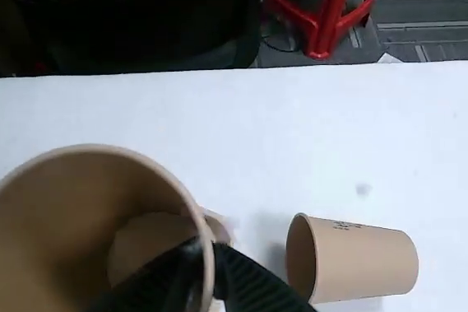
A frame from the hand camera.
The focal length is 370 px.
**Quick one: is the stray cup under 6 in wide? Yes or no?**
yes

